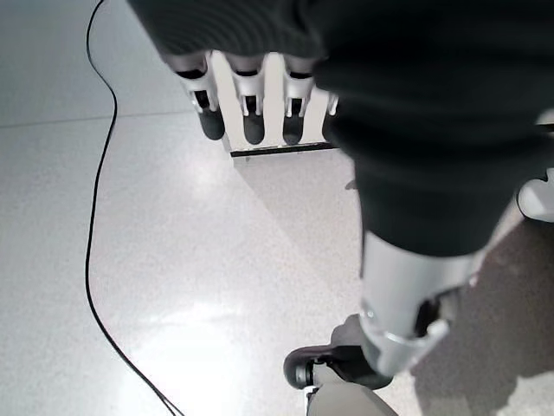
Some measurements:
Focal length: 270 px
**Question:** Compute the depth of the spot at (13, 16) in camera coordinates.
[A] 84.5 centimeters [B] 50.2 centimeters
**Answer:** [A] 84.5 centimeters

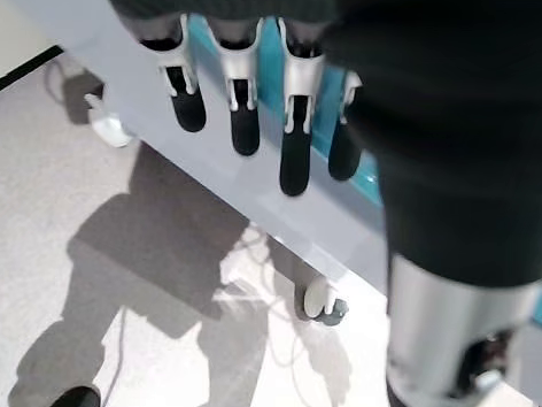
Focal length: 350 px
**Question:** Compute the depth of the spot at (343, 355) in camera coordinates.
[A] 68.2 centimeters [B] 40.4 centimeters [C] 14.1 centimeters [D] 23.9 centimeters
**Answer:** [A] 68.2 centimeters

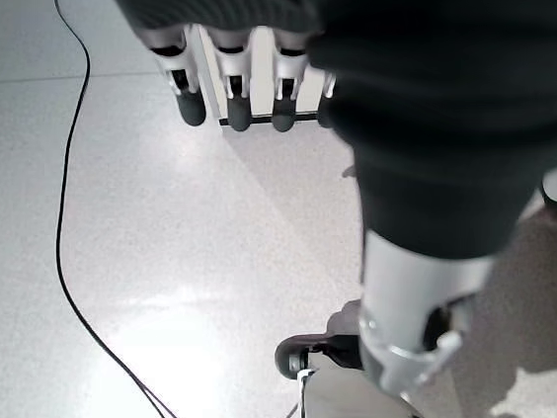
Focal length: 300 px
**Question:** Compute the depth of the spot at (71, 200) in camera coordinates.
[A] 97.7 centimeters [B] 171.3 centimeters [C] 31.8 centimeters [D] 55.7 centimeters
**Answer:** [D] 55.7 centimeters

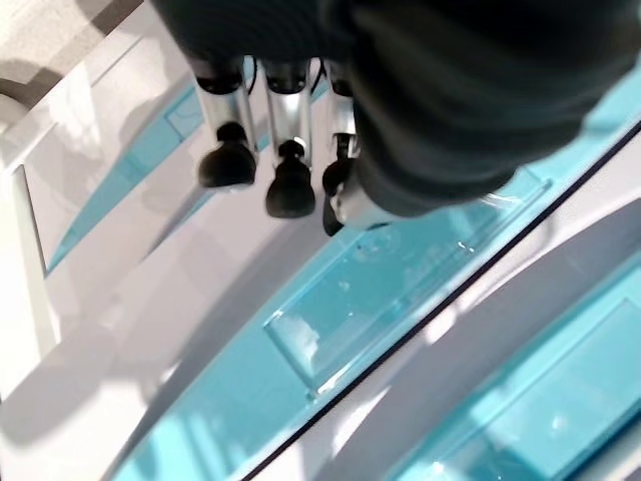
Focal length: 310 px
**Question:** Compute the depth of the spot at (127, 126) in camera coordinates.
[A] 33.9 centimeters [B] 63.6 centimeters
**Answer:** [A] 33.9 centimeters

